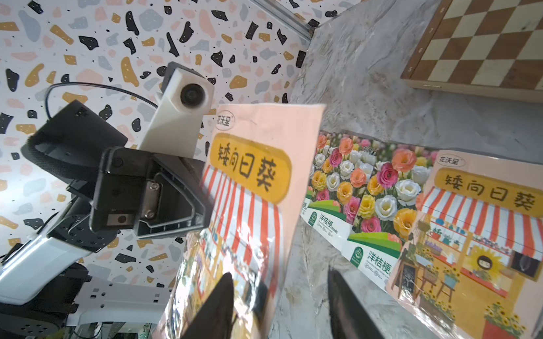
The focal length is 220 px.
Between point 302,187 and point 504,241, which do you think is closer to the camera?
point 302,187

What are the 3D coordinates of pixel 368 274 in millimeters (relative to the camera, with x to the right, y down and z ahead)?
(129, 129, 295)

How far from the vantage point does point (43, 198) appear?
0.663 meters

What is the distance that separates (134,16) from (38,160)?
57.0cm

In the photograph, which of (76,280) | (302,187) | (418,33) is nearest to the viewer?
(302,187)

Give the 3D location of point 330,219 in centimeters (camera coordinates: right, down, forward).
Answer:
(10.4, 8.1, 38.8)

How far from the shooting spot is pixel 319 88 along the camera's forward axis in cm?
55.9

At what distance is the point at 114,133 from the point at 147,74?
514 millimetres

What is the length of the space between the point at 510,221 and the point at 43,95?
94.5 cm

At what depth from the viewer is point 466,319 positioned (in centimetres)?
20.0

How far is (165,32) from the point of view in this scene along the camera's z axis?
0.640 m

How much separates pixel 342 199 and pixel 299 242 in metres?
0.138

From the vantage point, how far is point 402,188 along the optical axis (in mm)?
286

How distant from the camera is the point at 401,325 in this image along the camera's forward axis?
0.249 metres

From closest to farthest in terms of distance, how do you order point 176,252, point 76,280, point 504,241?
point 504,241
point 76,280
point 176,252

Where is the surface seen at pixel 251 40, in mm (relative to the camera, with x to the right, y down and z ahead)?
(-64, -398, 713)

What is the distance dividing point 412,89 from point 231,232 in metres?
0.333

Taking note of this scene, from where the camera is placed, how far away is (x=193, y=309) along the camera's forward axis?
0.144 meters

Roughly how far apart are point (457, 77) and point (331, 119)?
25.5 cm

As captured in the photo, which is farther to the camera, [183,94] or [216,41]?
[216,41]

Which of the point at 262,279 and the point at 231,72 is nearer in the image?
the point at 262,279

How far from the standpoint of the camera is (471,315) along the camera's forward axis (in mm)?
197

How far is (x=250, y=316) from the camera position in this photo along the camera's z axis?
100 millimetres
